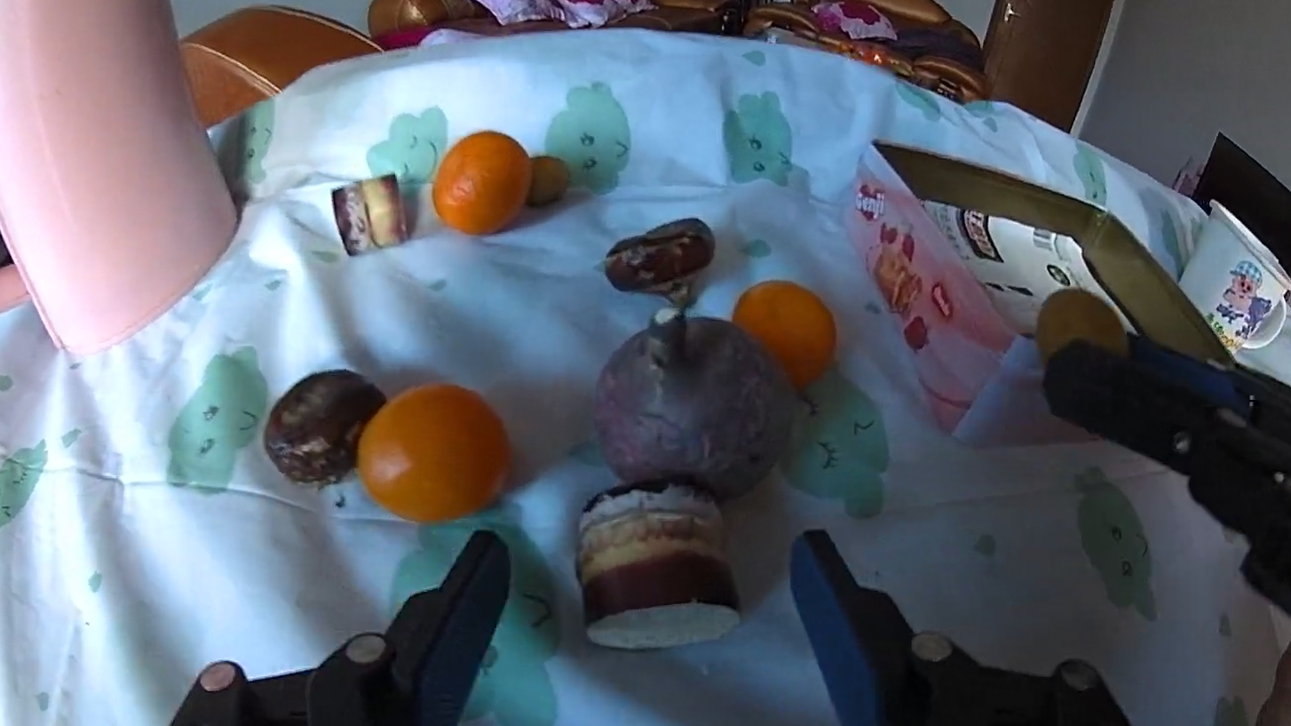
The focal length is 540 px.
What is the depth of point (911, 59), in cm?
252.3
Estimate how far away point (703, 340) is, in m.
0.123
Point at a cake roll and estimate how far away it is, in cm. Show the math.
Pixel: (657, 569)
Edges: (578, 578), (726, 554)
Apparent span = sqrt((726 - 578)**2 + (578 - 554)**2) = 150 px
True span ~ 3.1 cm
Depth = focal length * true span / apparent span = 540 * 3.1 / 150 = 11.2 cm
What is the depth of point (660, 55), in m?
0.259
